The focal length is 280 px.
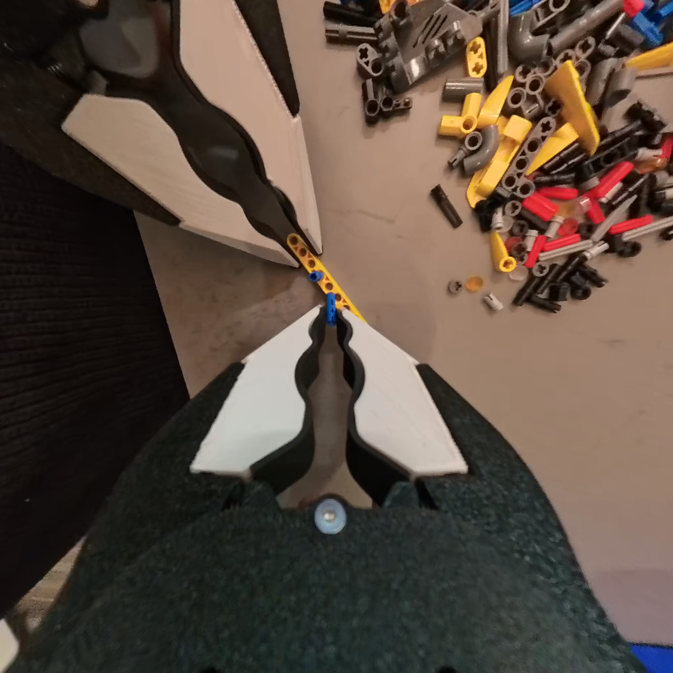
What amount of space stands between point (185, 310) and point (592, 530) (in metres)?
0.30

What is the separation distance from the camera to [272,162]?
11.5 centimetres

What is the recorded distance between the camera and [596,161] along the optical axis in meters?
0.13

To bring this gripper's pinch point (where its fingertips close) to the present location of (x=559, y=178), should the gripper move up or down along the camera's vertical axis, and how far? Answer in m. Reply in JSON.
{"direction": "up", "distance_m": 0.058}

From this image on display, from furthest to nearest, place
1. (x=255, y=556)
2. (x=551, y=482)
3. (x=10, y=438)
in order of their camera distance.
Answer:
(x=551, y=482) > (x=10, y=438) > (x=255, y=556)

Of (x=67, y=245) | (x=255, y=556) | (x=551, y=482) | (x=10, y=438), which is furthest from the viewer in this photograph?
(x=551, y=482)

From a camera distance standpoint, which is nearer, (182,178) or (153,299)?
(182,178)

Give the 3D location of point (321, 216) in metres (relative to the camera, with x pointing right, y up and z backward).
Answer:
(-0.008, 0.068, -0.160)

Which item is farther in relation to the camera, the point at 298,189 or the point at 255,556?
the point at 298,189

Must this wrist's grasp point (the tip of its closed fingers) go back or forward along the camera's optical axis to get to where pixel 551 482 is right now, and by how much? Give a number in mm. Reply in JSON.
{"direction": "forward", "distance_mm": 26}

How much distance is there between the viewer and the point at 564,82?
0.12 meters

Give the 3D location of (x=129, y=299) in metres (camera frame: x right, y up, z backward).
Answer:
(-0.129, 0.023, -0.177)

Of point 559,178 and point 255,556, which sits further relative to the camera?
point 559,178

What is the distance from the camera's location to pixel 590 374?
0.518 feet

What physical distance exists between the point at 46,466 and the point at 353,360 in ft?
0.54

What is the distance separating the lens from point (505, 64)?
0.12m

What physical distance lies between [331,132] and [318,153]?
11mm

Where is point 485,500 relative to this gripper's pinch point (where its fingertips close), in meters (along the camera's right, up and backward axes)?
(0.031, -0.048, 0.094)

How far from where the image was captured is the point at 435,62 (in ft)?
0.42

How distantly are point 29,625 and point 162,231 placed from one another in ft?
8.63

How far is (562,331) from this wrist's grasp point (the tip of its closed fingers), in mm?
124

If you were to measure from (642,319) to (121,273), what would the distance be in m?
0.29

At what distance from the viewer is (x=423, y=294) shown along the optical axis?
0.532 ft

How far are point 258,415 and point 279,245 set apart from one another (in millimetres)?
93

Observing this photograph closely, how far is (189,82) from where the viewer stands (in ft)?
0.30

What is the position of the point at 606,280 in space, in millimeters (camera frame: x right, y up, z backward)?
(135, 28, -141)

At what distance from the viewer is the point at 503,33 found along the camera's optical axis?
12.3 centimetres
